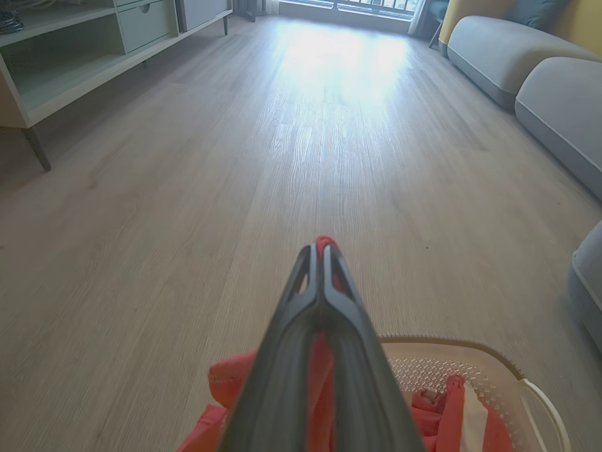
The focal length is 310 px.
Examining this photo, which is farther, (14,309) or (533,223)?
(533,223)

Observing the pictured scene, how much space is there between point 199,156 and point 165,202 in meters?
0.25

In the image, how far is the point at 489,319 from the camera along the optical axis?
0.64 meters

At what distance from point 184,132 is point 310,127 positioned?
487mm

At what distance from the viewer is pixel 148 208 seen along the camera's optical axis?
0.85m

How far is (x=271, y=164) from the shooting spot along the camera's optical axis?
104.2 centimetres

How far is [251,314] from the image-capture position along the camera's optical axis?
637mm

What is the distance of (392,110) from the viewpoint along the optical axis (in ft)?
4.86

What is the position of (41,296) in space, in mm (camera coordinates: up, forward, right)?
(-141, 647, -517)

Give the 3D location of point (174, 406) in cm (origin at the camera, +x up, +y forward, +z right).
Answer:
(-28.8, 51.0, -20.2)

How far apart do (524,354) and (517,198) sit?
61.7 cm

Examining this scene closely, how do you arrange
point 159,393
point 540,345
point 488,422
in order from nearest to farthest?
1. point 488,422
2. point 159,393
3. point 540,345

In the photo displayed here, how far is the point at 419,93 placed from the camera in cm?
169.9

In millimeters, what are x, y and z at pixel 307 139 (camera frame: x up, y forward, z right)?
(337, 1189, 25)

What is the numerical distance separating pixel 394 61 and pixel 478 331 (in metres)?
2.15

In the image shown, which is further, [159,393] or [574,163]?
[574,163]

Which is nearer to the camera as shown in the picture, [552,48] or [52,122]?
[52,122]

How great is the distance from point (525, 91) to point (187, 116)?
157.7 centimetres

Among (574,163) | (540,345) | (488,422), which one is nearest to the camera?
(488,422)

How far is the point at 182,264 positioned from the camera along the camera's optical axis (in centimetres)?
72.2

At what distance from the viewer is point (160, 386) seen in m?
0.53

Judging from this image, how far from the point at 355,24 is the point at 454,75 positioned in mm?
1557

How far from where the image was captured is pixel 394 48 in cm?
251.6
